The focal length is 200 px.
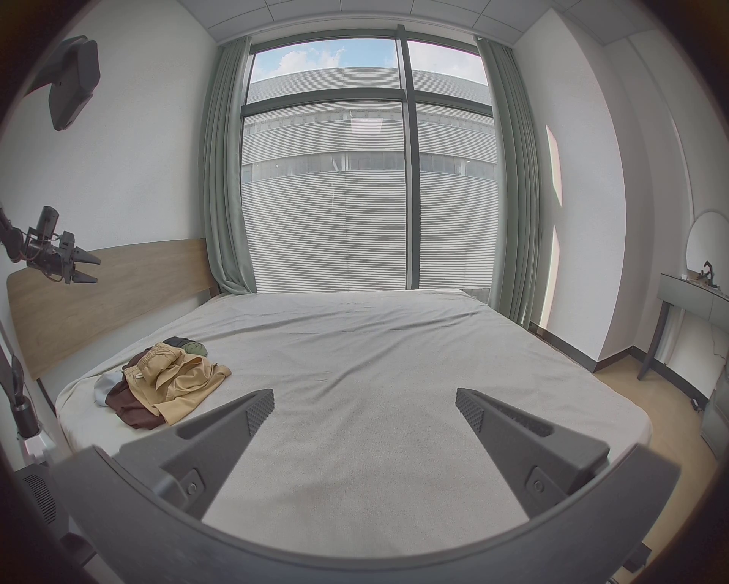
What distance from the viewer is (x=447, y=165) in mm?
1305

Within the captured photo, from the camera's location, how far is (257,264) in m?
1.54

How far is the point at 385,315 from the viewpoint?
99.5 cm

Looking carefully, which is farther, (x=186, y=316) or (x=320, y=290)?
(x=320, y=290)

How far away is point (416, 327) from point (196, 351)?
35.73 inches

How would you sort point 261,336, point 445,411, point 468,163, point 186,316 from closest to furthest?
point 445,411 < point 261,336 < point 186,316 < point 468,163

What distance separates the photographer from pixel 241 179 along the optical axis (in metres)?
1.36

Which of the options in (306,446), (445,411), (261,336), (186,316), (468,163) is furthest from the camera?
(468,163)

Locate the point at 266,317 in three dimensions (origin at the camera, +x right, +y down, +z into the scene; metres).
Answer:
(-0.526, 0.134, 0.989)

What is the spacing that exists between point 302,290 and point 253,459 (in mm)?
1395

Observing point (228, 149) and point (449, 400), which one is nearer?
point (449, 400)

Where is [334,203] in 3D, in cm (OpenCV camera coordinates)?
(-23.8, -69.3, 146.1)

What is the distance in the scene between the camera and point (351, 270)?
5.214 feet

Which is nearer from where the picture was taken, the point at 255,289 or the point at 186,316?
the point at 186,316

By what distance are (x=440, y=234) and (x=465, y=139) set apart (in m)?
0.86

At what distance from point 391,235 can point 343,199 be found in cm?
47.2

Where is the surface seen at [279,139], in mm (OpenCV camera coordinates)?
(-703, -1261, 1300)

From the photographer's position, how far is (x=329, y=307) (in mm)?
1139

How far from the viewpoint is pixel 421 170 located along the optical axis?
1315 millimetres

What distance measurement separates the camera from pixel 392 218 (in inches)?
59.42

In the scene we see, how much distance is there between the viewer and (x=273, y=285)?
1.58 metres

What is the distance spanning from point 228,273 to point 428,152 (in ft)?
5.96

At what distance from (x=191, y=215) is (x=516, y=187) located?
2.54 meters
